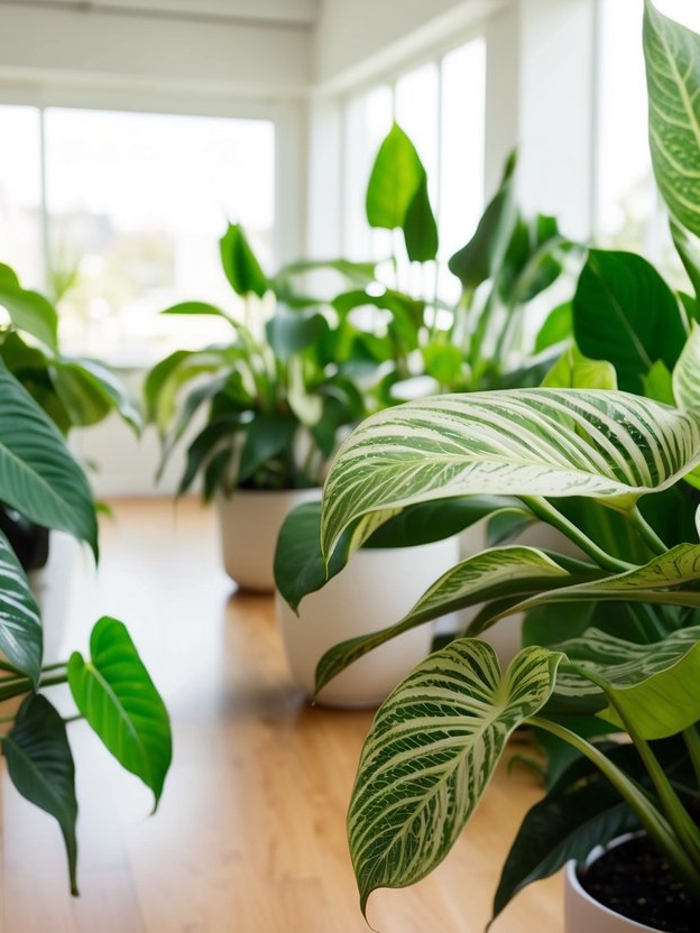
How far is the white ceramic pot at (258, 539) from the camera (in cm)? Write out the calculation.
Endpoints: (218, 497), (319, 497)
Real span ≈ 29.2 cm
Apparent span = 319 − 218 = 101 px
Focal length ≈ 1190 px
Distance = focal length × real span / apparent span = 1190 × 29.2 / 101 = 344.0 cm
